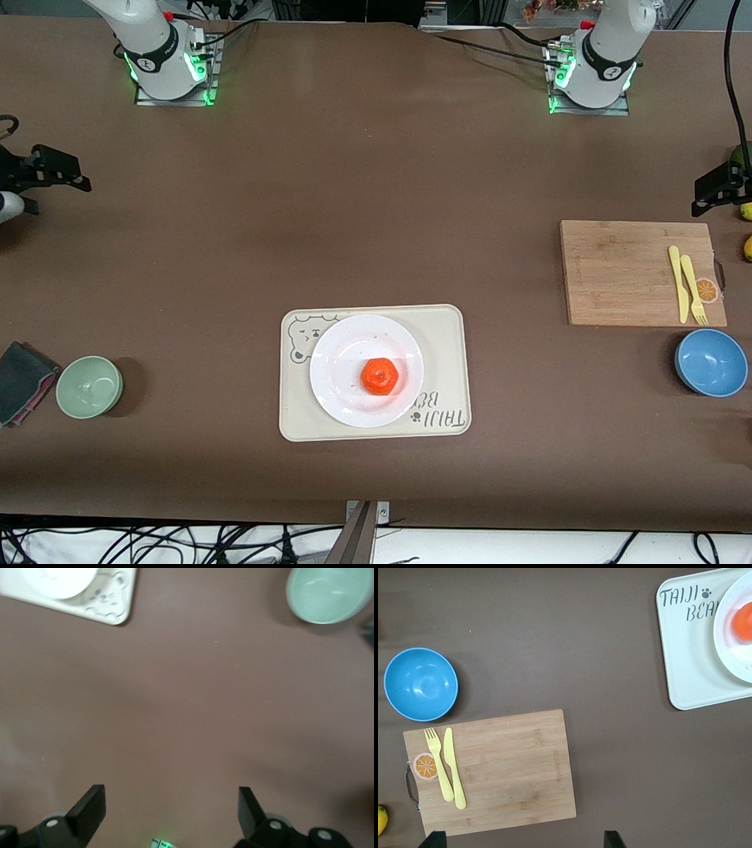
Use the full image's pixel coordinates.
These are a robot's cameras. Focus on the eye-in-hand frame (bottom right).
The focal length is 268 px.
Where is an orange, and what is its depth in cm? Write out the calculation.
Pixel: (747, 621)
Opposite edges: (746, 604), (746, 641)
Apparent size = 641 - 604 = 37 px
Actual size ≈ 7.3 cm
Depth = focal length * actual size / apparent size = 268 * 7.3 / 37 = 52.9 cm
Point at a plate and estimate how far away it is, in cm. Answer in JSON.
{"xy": [739, 663], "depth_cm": 56.5}
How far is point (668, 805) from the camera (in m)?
0.60
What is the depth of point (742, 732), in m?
0.58
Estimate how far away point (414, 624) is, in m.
0.53
